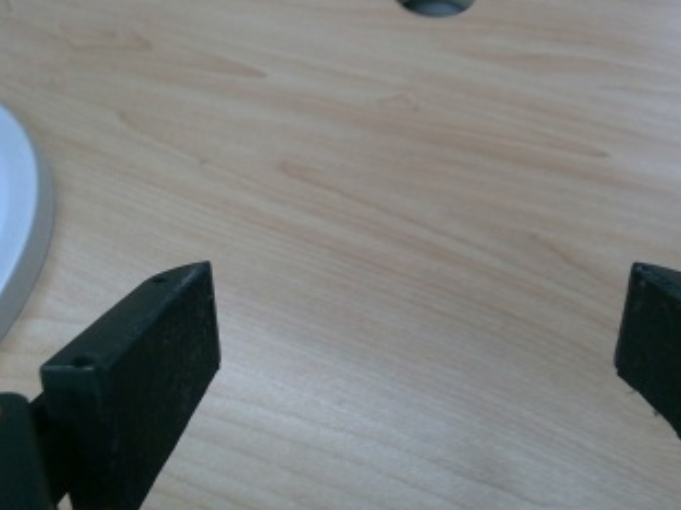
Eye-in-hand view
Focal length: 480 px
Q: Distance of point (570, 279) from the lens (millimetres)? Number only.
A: 179
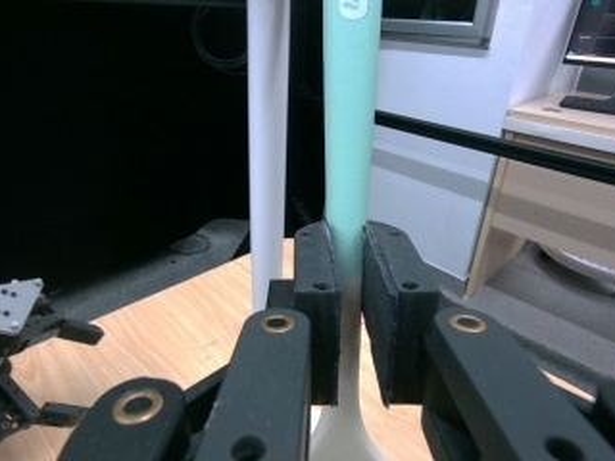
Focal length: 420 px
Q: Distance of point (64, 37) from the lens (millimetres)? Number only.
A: 1192
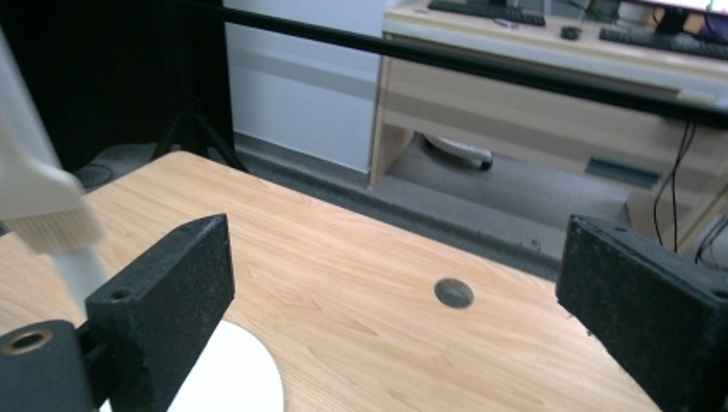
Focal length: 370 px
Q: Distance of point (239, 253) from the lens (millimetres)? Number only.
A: 484
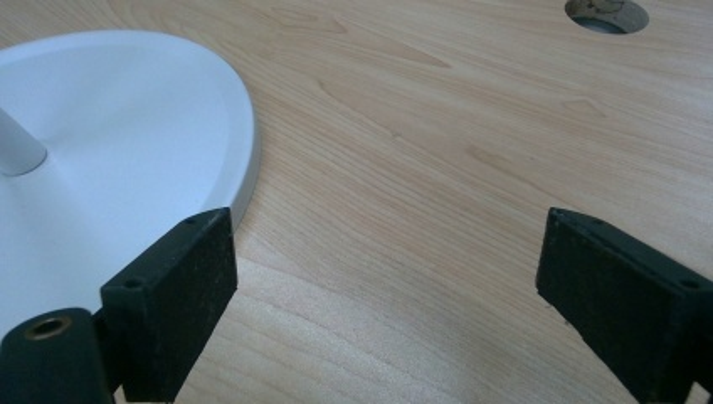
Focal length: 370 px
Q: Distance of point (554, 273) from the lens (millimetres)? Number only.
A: 90
